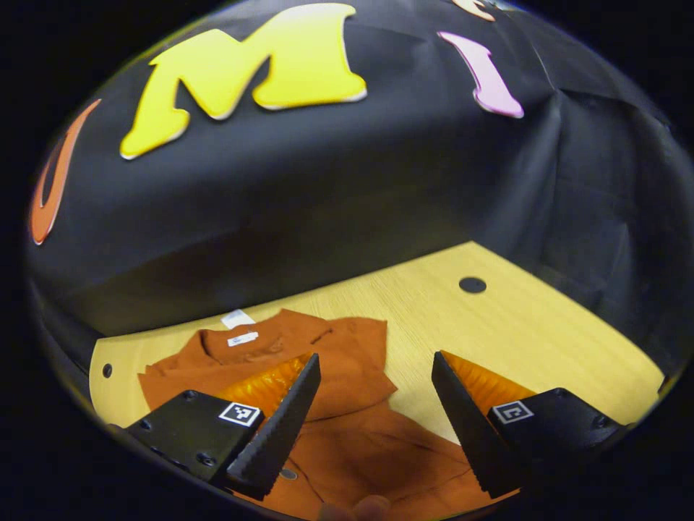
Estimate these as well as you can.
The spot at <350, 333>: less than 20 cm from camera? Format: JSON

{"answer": false}

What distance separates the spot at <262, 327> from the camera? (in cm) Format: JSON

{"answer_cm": 38.4}

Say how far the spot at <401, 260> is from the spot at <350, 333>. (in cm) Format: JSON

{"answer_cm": 20.1}

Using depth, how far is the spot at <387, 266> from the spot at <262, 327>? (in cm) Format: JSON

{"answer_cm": 27.6}

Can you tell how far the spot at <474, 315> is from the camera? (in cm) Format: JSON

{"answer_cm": 33.1}

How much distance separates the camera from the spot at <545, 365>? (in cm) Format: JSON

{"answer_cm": 20.3}

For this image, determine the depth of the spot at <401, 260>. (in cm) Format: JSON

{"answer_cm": 46.0}

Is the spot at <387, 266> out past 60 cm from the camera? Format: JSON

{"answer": false}

